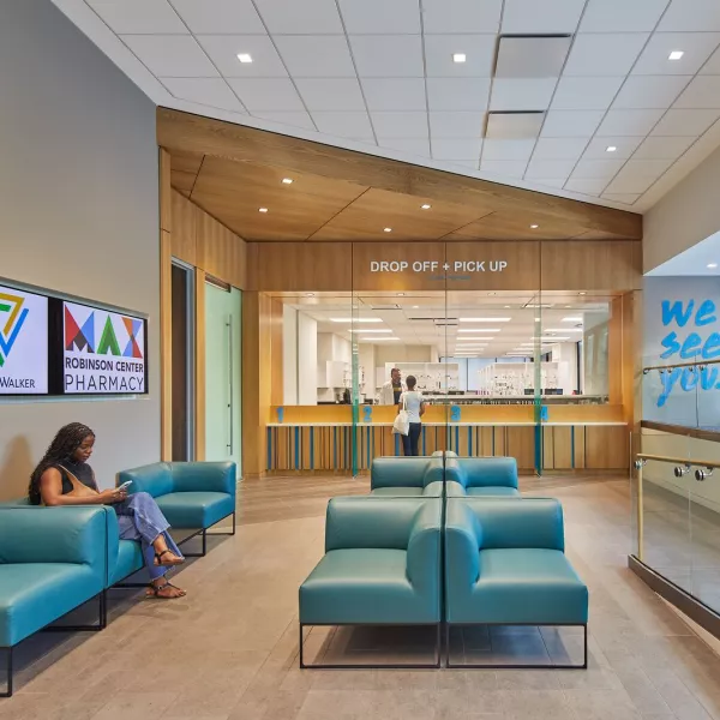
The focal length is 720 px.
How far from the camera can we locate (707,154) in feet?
26.3

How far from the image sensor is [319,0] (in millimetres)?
5000

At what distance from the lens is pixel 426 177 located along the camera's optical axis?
8.71 meters

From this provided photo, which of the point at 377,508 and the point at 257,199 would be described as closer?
the point at 377,508

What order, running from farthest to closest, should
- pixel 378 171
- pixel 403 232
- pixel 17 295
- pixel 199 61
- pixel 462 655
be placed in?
pixel 403 232, pixel 378 171, pixel 199 61, pixel 17 295, pixel 462 655

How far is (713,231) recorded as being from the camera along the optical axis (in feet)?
26.5

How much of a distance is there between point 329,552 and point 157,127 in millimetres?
4812

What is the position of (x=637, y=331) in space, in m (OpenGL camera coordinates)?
(4.39, 0.45, -11.34)

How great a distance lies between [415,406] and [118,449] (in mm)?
5378

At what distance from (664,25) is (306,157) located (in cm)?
379

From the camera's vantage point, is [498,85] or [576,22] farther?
[498,85]

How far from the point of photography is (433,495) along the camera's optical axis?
487 cm

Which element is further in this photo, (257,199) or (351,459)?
(351,459)

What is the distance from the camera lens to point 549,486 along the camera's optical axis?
10500mm

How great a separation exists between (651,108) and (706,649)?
491 cm

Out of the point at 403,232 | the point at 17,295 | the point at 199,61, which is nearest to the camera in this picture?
the point at 17,295

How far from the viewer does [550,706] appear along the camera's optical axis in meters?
3.31

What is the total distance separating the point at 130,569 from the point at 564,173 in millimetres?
6815

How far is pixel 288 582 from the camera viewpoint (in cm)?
553

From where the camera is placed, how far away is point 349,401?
12797mm

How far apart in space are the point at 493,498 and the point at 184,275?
19.2ft

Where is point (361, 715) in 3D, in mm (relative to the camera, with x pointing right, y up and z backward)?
(8, -1603, -3229)

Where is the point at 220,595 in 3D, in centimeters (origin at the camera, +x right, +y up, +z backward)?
(-101, -170, -518)
